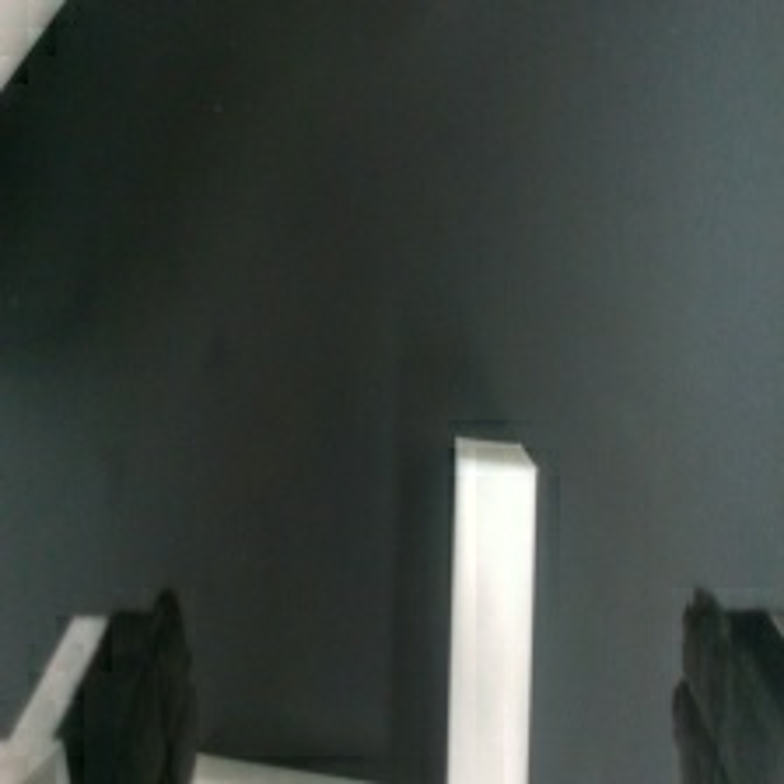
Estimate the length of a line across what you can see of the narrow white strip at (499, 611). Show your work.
Real size ≈ 2.1 cm
Edge pixels: (454, 610), (531, 612)
Size in the image = √((531 - 454)² + (612 - 610)²) = 77 px
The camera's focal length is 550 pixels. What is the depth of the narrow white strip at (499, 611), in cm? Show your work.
Depth = focal length · real size / size in the image = 550 · 2.1 / 77 = 15.0 cm
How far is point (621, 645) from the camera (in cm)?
17.6
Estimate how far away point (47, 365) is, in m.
0.189
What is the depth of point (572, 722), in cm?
17.8
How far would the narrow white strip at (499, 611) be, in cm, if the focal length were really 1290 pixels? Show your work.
Depth = focal length · real size / size in the image = 1290 · 2.1 / 77 = 35.2 cm
